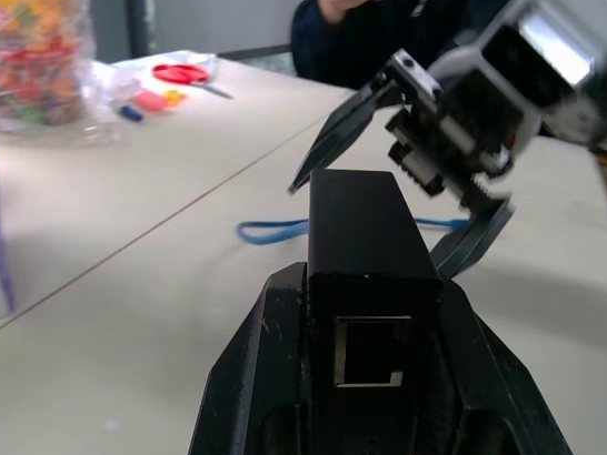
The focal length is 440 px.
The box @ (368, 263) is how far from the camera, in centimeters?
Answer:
7.0 centimeters
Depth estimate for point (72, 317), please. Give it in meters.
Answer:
0.264 meters
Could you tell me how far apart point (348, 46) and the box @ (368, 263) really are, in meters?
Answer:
0.879 meters
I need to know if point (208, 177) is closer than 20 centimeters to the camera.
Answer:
No
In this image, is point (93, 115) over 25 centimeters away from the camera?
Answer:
Yes
